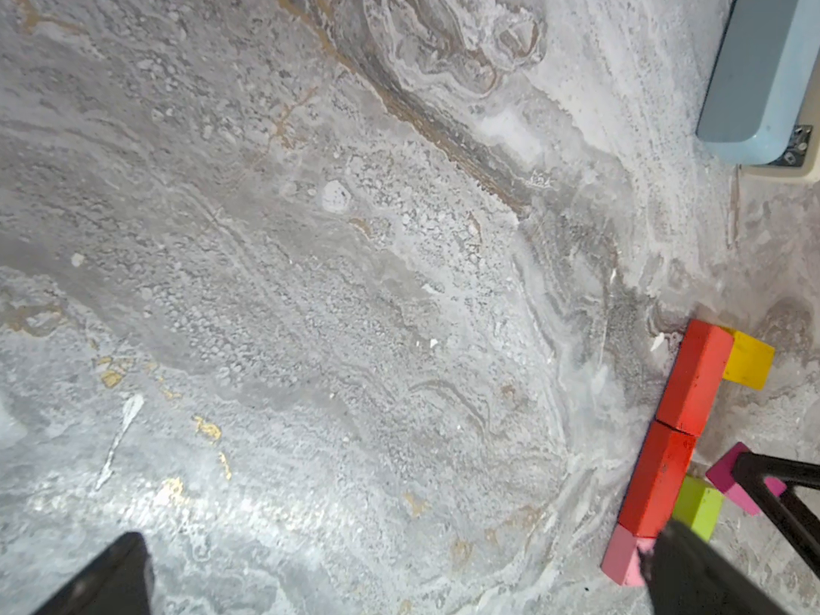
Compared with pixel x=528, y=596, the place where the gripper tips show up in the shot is higher.
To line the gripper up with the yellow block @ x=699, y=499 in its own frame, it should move 185 mm right and 180 mm down.
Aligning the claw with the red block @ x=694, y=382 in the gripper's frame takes 164 mm right and 98 mm down.
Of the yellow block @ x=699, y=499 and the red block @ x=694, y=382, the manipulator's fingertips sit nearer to the red block.
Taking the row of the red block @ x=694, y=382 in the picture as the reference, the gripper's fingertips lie below it.
